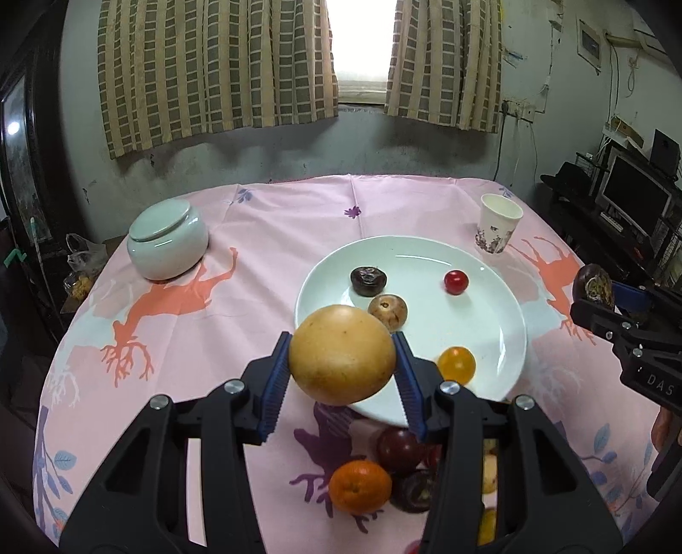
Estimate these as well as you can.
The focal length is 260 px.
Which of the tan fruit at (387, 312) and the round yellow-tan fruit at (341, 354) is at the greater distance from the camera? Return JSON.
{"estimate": "tan fruit"}
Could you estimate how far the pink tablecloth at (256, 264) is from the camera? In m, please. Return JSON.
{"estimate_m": 0.346}
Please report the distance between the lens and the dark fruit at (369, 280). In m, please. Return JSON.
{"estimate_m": 0.295}
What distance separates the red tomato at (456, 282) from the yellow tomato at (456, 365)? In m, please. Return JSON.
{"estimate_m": 0.124}
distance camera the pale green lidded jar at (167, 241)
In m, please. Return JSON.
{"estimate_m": 0.300}
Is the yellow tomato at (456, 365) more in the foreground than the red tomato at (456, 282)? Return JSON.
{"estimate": true}
